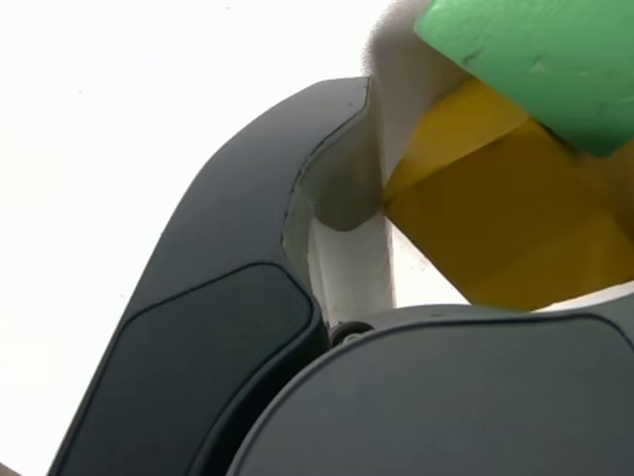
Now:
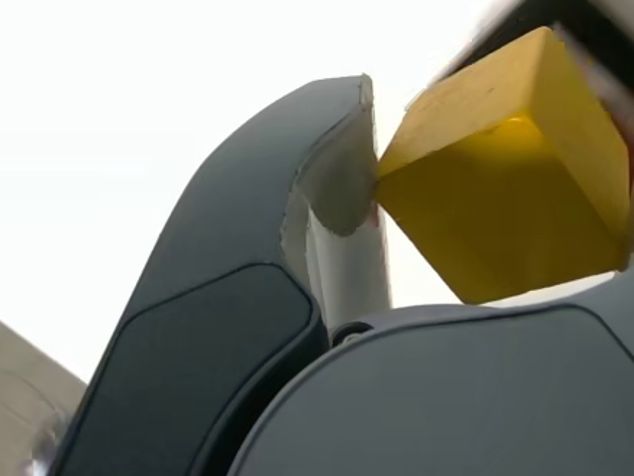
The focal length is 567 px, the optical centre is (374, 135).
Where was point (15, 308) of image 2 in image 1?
out of view
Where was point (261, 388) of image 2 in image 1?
on the gripper
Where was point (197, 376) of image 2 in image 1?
on the gripper
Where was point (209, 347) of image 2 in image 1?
on the gripper
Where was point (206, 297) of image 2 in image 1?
on the gripper
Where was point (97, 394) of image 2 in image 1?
on the gripper
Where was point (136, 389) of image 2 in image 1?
on the gripper
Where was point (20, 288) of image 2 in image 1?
out of view
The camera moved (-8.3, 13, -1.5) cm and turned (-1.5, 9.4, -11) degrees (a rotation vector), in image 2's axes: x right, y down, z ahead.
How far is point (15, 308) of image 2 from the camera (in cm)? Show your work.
Match in image 1: out of view, so can't triangulate
Estimated depth ≈ 50.7 cm
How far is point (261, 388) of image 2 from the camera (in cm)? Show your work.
Match in image 1: it moves with the camera, so can't triangulate
Estimated depth ≈ 6.2 cm
